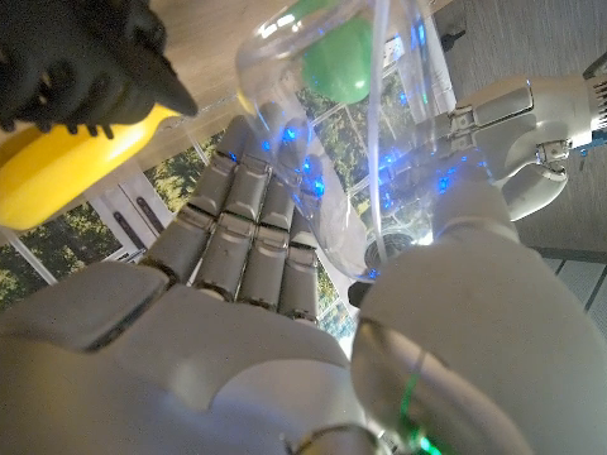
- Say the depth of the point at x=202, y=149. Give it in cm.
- 58.3 cm.
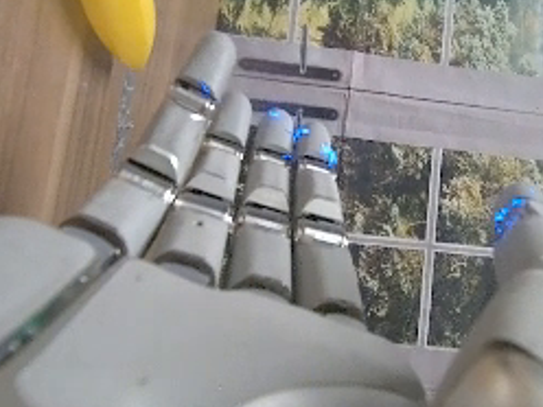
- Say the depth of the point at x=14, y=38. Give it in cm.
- 20.7 cm.
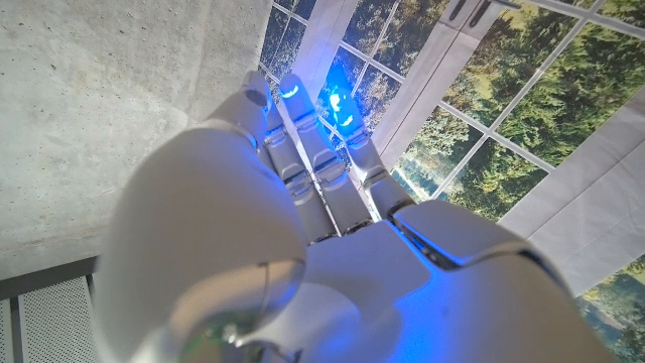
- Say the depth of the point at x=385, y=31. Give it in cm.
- 56.7 cm.
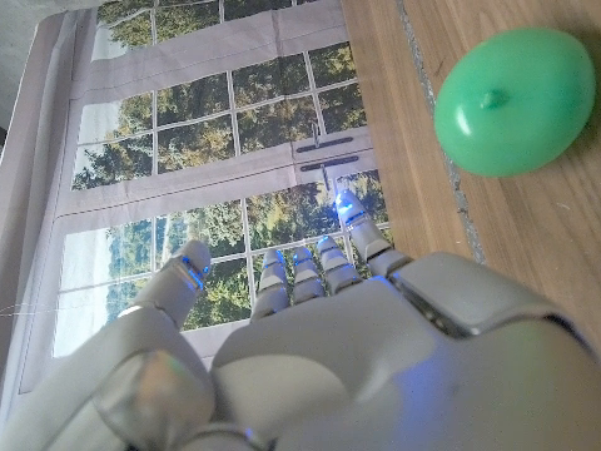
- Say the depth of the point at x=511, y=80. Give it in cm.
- 14.1 cm.
